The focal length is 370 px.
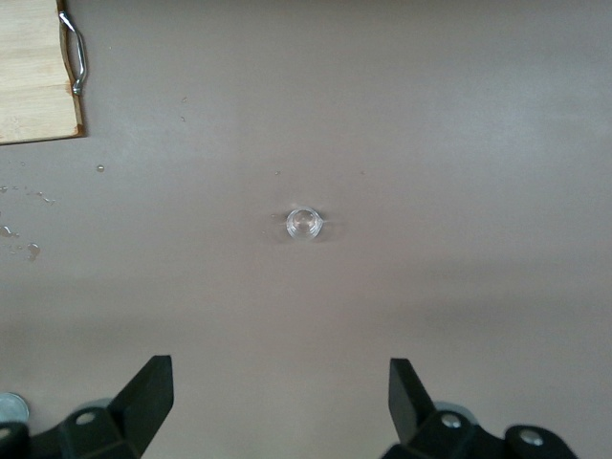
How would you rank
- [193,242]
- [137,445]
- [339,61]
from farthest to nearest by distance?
[193,242]
[339,61]
[137,445]

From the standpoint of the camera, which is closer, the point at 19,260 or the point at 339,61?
the point at 339,61

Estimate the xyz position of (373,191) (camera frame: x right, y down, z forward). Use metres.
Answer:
(0.102, -0.061, 0.580)

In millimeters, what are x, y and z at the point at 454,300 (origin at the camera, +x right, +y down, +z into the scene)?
(239, 114, 603)

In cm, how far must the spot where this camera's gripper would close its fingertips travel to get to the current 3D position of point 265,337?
46.7

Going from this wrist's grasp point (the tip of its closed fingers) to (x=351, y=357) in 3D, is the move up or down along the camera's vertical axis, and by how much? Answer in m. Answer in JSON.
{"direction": "down", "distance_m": 0.151}

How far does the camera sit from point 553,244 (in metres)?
0.590

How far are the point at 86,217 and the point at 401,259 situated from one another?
1.667ft

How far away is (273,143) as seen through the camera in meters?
0.571

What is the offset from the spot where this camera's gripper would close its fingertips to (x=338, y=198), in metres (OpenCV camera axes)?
(0.057, -0.111, 0.417)

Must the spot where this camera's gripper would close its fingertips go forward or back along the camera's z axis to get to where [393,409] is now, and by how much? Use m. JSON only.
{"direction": "back", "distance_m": 0.018}

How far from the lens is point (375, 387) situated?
2.048 feet

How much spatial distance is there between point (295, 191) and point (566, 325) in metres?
0.499

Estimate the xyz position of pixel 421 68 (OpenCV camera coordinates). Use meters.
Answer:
(0.170, -0.245, 0.554)

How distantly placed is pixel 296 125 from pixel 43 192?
0.416 meters

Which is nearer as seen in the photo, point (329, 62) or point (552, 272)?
point (329, 62)

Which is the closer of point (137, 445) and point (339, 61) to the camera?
point (137, 445)

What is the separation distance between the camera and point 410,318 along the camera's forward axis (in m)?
0.607

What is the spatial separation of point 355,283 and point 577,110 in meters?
0.433

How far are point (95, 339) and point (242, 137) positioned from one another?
16.45 inches

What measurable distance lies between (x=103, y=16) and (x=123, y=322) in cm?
47.7

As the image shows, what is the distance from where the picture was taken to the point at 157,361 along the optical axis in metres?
0.150

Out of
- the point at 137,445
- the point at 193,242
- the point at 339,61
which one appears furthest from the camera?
the point at 193,242

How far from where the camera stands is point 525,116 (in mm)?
563

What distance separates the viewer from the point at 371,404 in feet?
2.062

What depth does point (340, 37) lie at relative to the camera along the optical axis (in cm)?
54.9

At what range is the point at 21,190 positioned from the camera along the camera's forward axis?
582 mm
